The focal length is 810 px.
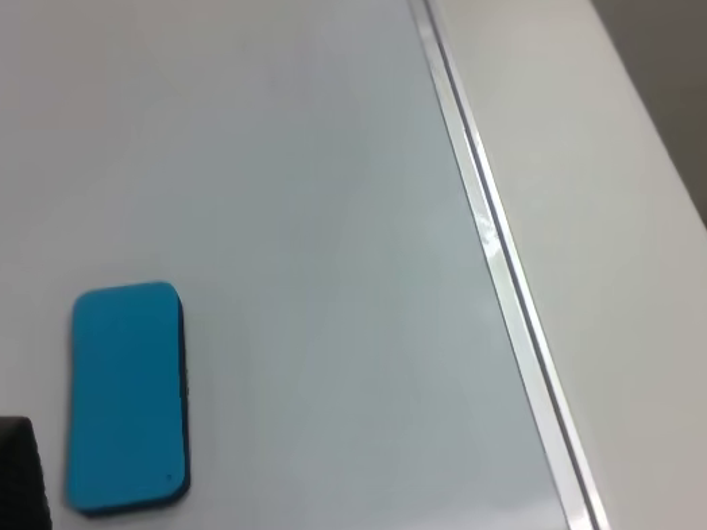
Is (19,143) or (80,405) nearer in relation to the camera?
(80,405)

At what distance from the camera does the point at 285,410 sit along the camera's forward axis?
16.98 inches

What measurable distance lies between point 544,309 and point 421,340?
7.0cm

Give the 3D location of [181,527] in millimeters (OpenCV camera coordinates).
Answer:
(-84, 128, 396)

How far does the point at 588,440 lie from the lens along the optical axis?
407 mm

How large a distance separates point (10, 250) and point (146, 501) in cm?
20.3

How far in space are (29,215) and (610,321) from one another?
0.361 meters

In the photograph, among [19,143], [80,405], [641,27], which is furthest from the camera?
[641,27]

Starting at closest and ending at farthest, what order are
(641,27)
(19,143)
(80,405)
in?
(80,405)
(19,143)
(641,27)

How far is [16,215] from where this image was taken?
0.525 m

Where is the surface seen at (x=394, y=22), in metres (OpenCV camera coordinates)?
(0.031, -0.184, 0.622)

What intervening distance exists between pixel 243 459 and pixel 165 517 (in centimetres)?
4.7

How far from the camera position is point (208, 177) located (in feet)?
1.758

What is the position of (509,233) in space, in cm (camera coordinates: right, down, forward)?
(9.3, -1.9, 48.5)

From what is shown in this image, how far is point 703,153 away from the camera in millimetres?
1104

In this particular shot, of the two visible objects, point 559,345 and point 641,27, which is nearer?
point 559,345

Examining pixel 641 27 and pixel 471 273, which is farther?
pixel 641 27

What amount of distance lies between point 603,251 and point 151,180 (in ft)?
0.947

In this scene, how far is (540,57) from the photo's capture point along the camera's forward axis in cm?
58.3

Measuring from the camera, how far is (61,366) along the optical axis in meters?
0.453

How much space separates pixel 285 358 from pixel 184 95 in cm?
23.3

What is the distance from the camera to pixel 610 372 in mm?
426

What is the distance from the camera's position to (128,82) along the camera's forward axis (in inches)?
23.43
